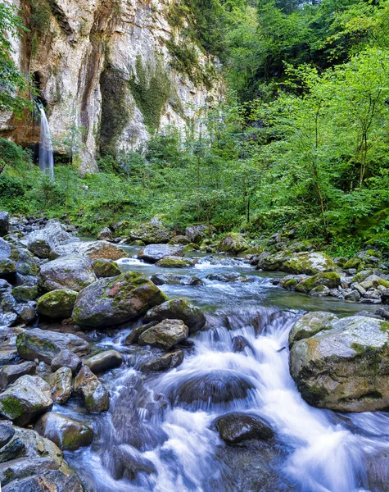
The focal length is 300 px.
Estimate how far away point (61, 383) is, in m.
2.816
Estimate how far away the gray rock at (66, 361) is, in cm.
307.8
